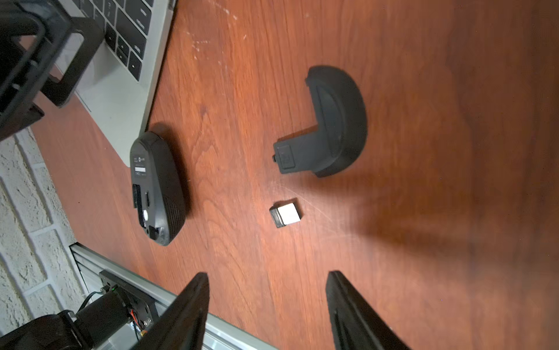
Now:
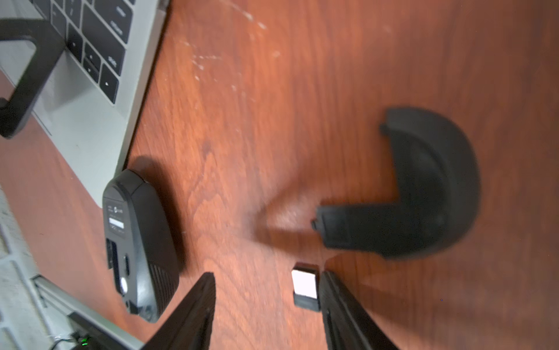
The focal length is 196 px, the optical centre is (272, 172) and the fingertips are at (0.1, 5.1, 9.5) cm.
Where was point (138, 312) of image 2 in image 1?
[156, 237]
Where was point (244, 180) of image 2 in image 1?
[228, 131]
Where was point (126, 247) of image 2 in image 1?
[147, 185]
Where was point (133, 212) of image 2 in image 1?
[152, 159]
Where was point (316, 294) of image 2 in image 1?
[279, 213]
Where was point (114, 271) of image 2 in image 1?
[138, 208]
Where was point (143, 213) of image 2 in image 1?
[159, 159]
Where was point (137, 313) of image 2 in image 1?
[155, 238]
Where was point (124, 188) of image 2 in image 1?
[145, 141]
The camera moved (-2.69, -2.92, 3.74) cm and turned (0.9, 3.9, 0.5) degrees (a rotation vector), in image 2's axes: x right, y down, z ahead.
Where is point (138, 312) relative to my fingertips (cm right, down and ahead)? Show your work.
Match in image 1: (156, 237)
Lens distortion: small
Without the rotation = (156, 237) rotated by (-0.9, -3.9, -0.5) degrees = (137, 245)
Parallax in y = 245 - 312 = -67 px
Pixels from centre = 245 - 172 = 73 px
Depth = (focal length · move down - pixels from centre · move ahead) / parallax = (196 · (-2.92) - 73 · 3.74) / (-67) = (-572.32 - 273.02) / (-67) = -845.34 / (-67) = 12.6 cm
Right of the camera ≈ -8.6 cm
Down from the camera ≈ 8.4 cm
From the fingertips = (right, down, depth) - fingertips = (-8.6, 8.4, 12.6) - (0.1, 5.1, 9.5) = (-8.7, 3.3, 3.1) cm
Between the fingers? no
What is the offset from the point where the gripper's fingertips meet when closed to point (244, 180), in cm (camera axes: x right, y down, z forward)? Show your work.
Match in image 1: (228, 131)
Lens distortion: small, but non-square pixels can throw off triangulation
Depth by eye ≈ 10.4 cm
Right of the camera = (x - centre x) · depth / focal length = (244 - 272) · 10.4 / 196 = -1.5 cm
Down from the camera = (y - centre y) · depth / focal length = (180 - 172) · 10.4 / 196 = 0.4 cm
From the fingertips = (right, down, depth) - fingertips = (-1.5, 0.4, 10.4) - (0.1, 5.1, 9.5) = (-1.6, -4.7, 0.9) cm
Between the fingers? no
